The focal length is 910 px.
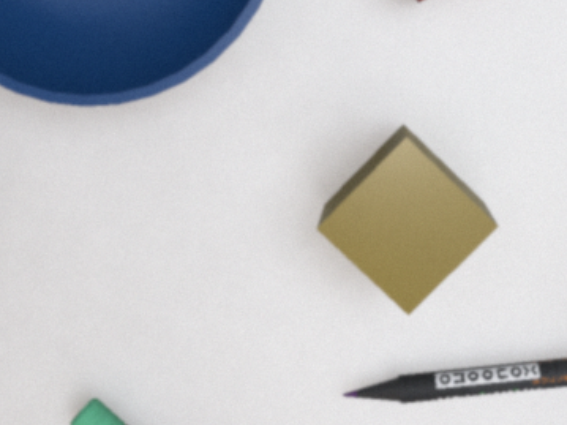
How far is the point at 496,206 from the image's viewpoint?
0.263m

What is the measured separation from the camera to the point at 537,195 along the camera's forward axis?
0.262 meters

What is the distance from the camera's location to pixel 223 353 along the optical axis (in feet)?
0.924

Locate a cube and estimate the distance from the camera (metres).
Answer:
(406, 220), 0.233 metres

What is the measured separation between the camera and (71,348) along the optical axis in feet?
0.939

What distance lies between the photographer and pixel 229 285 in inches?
10.91

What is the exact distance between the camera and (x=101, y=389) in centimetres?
28.8

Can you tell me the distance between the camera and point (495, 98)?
0.844 ft

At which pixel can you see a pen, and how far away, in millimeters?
[561,372], 263 millimeters
